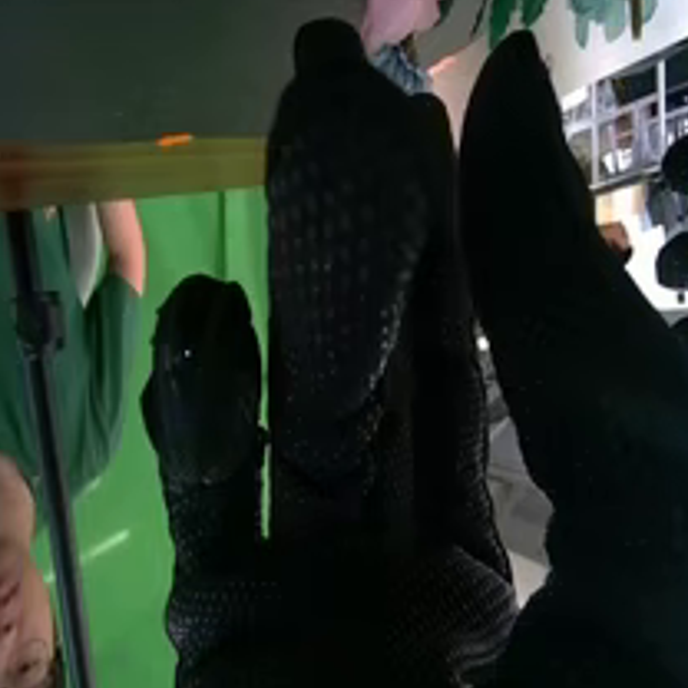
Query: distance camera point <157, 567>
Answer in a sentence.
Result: It's roughly 116.0 cm from the lens.
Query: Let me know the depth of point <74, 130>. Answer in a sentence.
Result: The camera is 21.6 cm from point <74, 130>.
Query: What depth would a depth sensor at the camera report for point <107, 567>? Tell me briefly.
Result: Estimated at 106.3 cm.
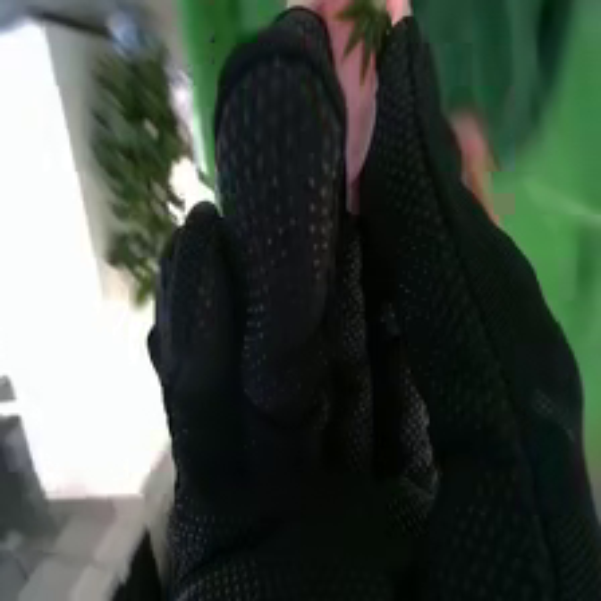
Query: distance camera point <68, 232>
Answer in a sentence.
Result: It's roughly 237.0 cm from the lens.
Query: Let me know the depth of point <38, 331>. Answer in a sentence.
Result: The camera is 252.4 cm from point <38, 331>.
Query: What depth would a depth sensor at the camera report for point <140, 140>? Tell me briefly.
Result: Estimated at 240.6 cm.
